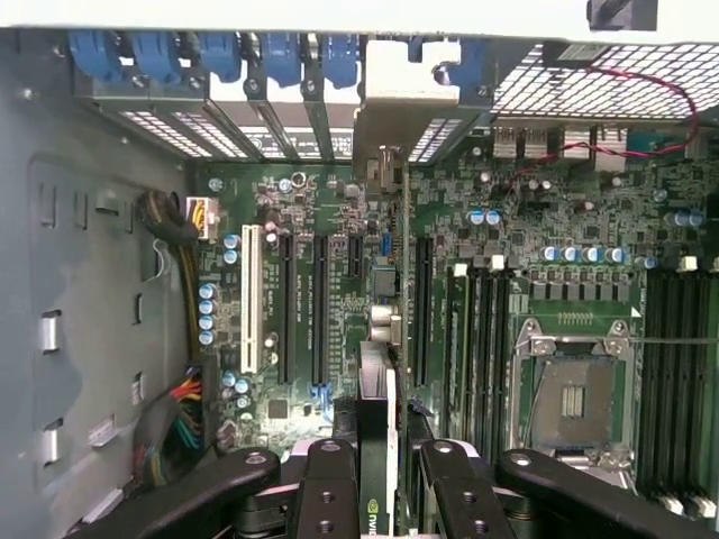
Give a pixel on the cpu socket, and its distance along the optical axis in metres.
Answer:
(572,398), 0.273 metres

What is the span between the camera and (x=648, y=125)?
0.777 ft

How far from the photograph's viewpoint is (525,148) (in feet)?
0.82

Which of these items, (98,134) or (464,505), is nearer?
(464,505)

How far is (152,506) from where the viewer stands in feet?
0.26

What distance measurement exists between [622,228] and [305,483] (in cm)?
26.1

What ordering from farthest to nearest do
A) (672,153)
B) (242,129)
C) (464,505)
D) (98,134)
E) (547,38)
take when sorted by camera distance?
(672,153) > (242,129) > (98,134) > (547,38) > (464,505)

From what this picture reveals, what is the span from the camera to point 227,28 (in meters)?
0.12

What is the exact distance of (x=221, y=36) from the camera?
0.14 meters

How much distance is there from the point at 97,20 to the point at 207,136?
0.310 feet

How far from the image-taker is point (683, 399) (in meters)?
0.27

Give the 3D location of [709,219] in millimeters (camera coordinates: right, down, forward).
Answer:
(217, -34, 271)

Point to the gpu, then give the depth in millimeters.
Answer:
(375,389), 136 millimeters

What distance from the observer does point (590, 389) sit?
0.891 ft

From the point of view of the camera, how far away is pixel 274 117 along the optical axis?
180 mm

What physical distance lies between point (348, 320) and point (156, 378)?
110 mm

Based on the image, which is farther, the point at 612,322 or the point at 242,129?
the point at 612,322

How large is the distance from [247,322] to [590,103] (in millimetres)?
211

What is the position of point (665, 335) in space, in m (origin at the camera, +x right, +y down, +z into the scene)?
(0.189, 0.037, 0.269)

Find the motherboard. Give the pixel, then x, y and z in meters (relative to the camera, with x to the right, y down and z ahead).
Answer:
(338,213), at (-0.012, -0.037, 0.267)
